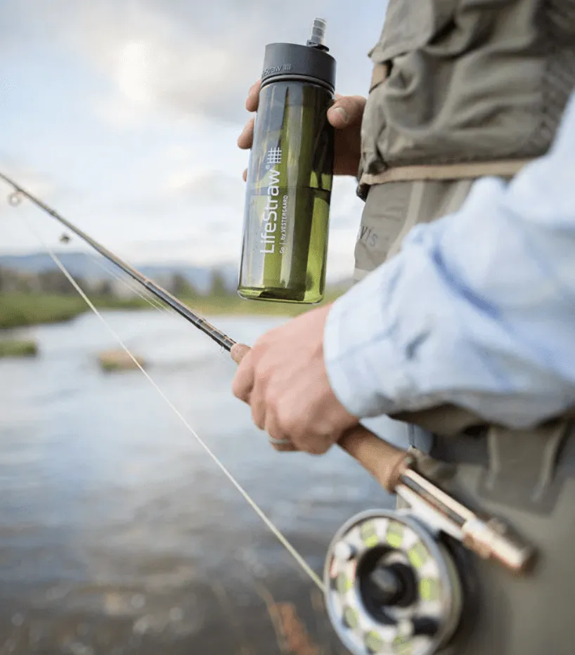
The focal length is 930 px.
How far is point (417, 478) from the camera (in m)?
0.632
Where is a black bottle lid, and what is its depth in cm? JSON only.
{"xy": [301, 60], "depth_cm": 79.4}
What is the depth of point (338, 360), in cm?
59.7
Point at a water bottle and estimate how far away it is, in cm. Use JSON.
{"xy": [290, 174], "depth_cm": 81.3}
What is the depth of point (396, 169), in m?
0.651
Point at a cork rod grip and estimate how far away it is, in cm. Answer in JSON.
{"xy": [362, 446], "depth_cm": 65.0}
